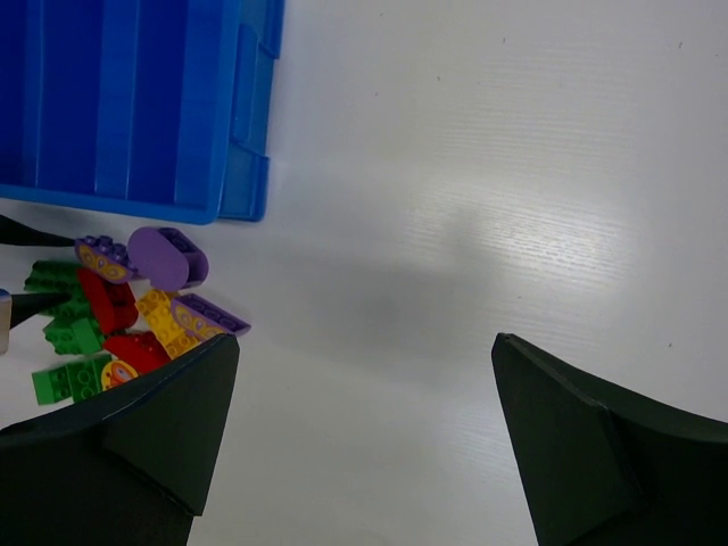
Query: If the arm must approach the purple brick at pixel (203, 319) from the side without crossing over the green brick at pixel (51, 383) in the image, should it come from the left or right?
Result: right
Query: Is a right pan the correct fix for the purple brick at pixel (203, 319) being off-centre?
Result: no
